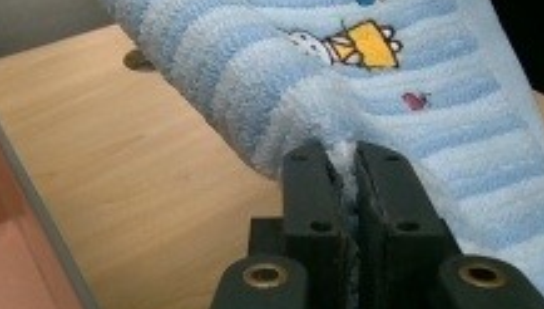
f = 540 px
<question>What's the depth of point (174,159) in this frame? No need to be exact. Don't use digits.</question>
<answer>Forty-one centimetres.</answer>
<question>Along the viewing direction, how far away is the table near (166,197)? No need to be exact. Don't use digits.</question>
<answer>Thirty-eight centimetres.</answer>
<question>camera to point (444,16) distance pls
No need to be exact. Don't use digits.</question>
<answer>Twenty centimetres.</answer>
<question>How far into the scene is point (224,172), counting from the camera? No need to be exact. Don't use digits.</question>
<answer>Forty centimetres.</answer>
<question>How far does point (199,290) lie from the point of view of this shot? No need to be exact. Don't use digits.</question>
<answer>Thirty-two centimetres.</answer>
